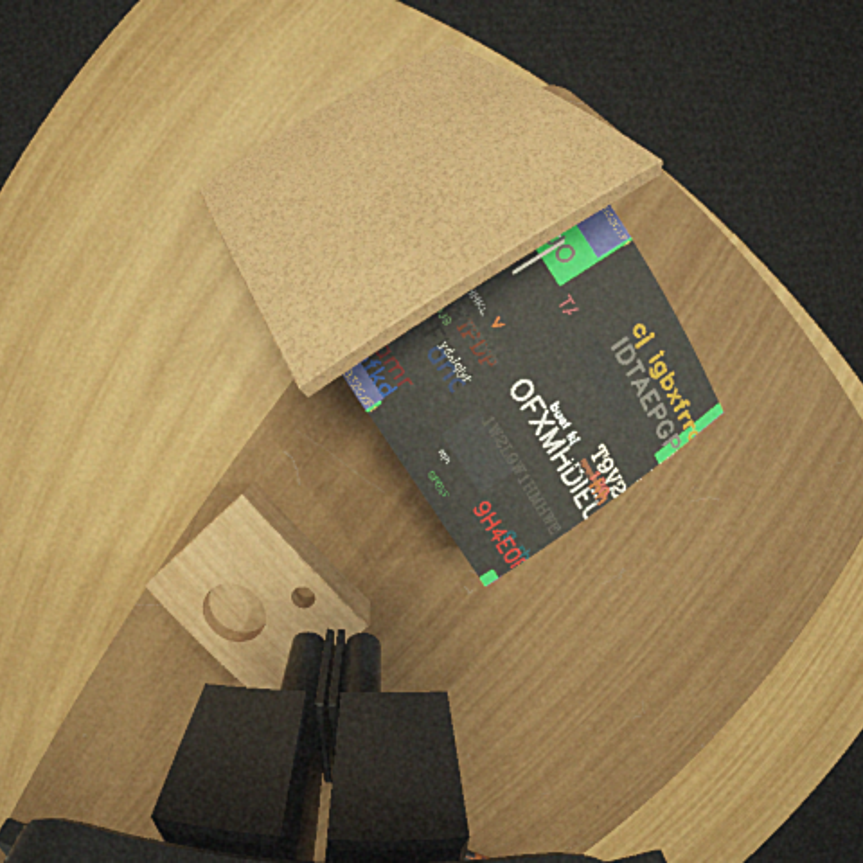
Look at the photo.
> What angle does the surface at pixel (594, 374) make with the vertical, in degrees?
90
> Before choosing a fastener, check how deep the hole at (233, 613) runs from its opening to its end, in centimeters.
0.8
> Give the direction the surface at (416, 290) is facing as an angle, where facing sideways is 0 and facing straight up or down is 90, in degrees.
56
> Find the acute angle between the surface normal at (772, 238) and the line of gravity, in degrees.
0
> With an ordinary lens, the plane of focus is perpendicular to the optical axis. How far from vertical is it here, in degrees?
82
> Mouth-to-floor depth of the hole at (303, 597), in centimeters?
1.0
